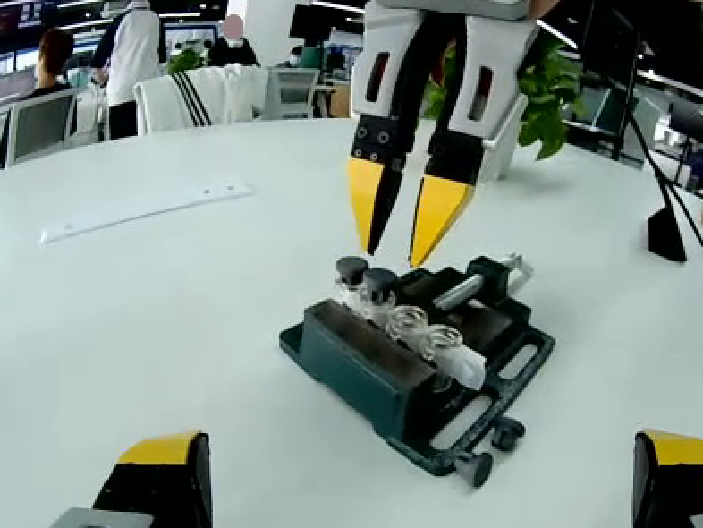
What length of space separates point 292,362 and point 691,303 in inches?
18.02

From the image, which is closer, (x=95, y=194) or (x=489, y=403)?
(x=489, y=403)

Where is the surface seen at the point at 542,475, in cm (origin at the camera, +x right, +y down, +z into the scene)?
(9.4, 10.9, 15.4)

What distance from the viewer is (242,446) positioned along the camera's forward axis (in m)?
0.169

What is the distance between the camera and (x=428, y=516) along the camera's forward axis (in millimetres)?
139

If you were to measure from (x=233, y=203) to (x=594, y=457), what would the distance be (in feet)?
1.488

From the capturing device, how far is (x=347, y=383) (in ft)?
0.620

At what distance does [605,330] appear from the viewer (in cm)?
27.0

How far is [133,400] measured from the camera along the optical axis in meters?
0.185

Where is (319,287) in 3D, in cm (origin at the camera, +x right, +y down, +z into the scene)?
(-2.6, 1.8, 30.6)

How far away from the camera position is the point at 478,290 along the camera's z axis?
25.8 cm

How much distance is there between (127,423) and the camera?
0.557ft

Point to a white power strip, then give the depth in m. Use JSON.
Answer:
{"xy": [143, 210], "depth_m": 0.425}

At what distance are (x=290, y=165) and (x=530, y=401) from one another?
1.768 feet

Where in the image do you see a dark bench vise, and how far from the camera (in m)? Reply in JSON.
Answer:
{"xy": [369, 364], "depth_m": 0.174}

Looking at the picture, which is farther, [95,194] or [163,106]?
[163,106]

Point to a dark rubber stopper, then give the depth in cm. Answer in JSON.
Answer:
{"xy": [353, 269], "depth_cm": 20.8}

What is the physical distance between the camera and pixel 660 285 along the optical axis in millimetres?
358

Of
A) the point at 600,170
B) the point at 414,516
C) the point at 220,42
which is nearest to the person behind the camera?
the point at 414,516

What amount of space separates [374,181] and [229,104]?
977 mm
